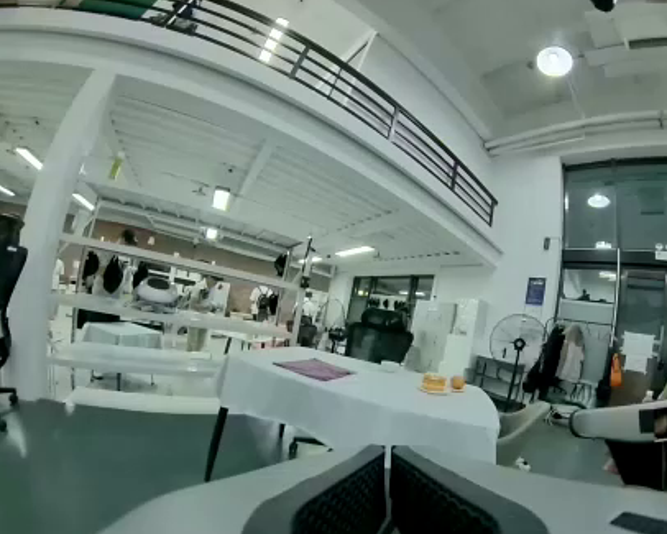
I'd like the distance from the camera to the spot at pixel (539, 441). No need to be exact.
Its depth is about 1.74 metres.
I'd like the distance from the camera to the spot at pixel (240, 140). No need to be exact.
Its depth is about 2.84 metres.
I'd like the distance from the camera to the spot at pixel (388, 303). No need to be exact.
Its depth is about 5.78 metres.
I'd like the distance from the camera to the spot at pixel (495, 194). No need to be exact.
Its depth is about 4.53 metres.
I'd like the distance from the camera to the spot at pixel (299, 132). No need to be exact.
Its depth is about 2.28 metres.
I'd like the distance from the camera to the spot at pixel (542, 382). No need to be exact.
Its depth is about 2.60 metres.
